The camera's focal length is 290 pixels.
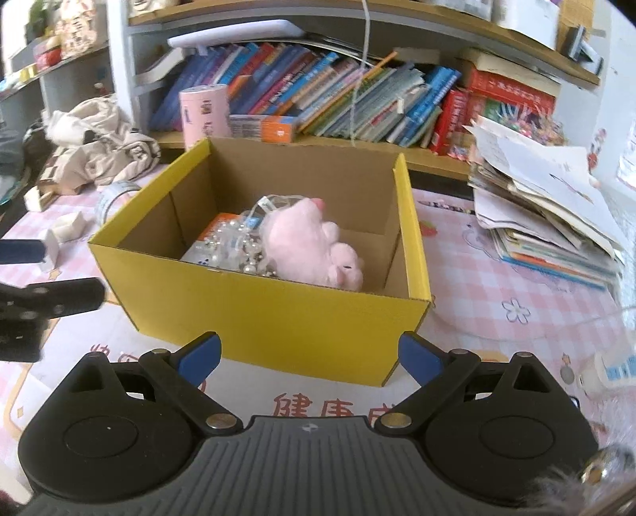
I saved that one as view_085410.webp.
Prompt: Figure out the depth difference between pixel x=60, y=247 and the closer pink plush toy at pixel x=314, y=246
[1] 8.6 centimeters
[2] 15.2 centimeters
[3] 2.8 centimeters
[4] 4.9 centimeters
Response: 1

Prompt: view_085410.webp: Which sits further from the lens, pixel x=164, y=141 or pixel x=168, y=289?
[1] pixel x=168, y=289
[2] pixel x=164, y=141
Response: 2

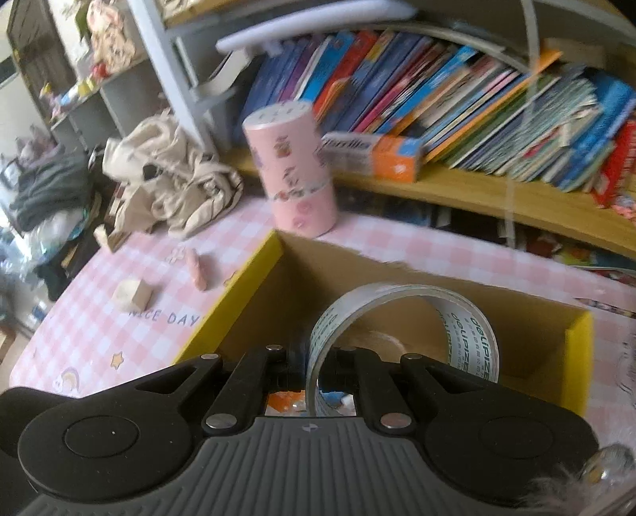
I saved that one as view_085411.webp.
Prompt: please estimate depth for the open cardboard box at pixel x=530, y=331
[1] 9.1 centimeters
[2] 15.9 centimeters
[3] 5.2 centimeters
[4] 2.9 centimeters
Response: 2

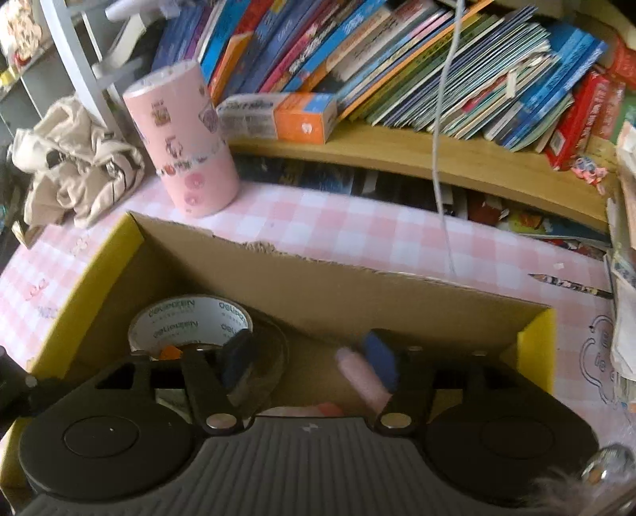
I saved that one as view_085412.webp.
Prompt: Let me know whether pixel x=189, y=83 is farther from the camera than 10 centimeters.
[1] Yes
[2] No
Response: 1

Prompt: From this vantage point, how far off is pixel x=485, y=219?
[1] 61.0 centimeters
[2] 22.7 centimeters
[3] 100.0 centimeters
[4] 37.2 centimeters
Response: 4

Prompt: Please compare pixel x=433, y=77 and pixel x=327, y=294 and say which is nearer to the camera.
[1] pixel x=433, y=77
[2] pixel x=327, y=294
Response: 2

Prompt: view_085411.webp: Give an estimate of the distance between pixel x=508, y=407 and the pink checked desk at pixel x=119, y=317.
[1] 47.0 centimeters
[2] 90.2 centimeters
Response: 1

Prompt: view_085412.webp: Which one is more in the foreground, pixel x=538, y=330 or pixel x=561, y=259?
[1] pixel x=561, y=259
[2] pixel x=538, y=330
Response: 2

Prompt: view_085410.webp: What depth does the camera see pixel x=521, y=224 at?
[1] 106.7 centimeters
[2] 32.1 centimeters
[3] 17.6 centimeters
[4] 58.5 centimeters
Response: 2

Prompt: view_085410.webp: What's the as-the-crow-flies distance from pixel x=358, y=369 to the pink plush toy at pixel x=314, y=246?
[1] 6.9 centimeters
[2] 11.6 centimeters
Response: 2

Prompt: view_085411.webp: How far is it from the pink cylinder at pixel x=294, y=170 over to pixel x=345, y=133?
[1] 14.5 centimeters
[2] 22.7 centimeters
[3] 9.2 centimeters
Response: 1

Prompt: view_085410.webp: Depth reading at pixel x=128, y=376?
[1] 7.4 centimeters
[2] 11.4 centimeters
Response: 1

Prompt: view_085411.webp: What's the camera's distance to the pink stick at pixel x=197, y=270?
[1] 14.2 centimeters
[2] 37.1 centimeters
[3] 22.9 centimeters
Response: 2

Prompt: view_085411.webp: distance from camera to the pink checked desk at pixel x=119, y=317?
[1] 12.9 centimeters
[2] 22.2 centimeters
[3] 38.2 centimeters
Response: 3

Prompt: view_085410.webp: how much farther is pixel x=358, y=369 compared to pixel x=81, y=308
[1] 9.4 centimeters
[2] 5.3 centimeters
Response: 1

